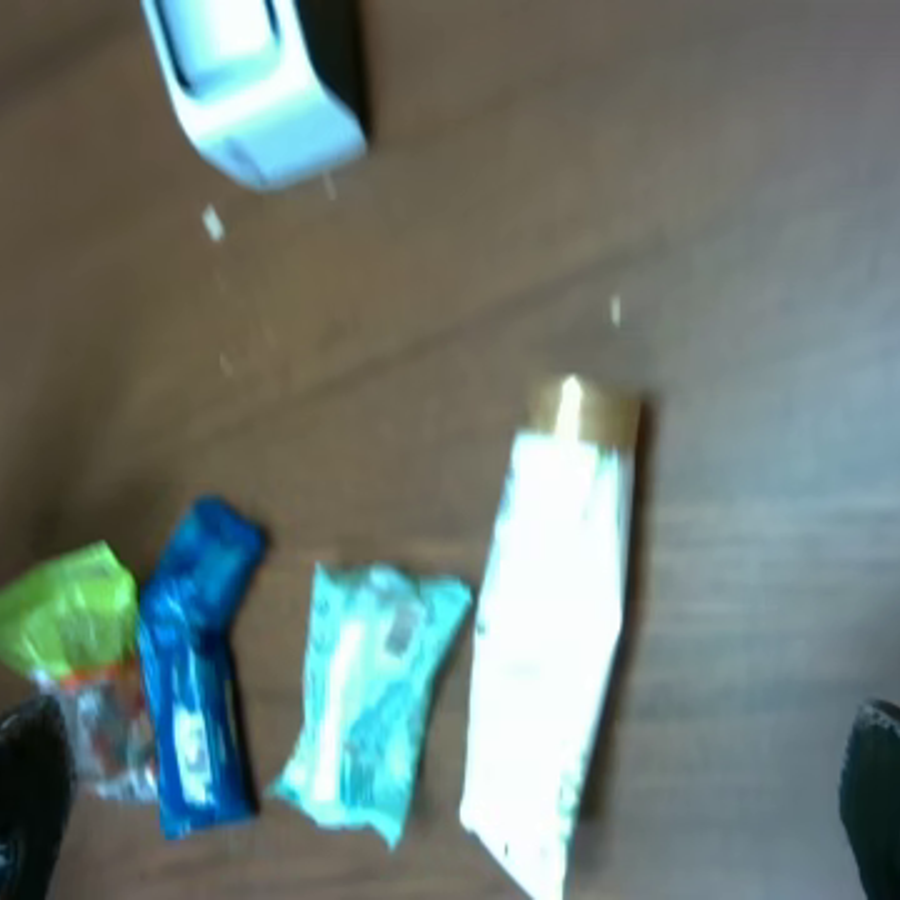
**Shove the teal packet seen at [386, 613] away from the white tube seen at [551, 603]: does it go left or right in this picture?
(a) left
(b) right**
(a) left

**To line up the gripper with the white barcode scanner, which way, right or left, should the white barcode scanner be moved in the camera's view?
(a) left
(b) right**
(b) right

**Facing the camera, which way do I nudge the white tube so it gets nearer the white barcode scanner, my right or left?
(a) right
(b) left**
(a) right

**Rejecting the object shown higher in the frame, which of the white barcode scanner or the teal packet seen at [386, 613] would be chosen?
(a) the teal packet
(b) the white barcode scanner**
(a) the teal packet

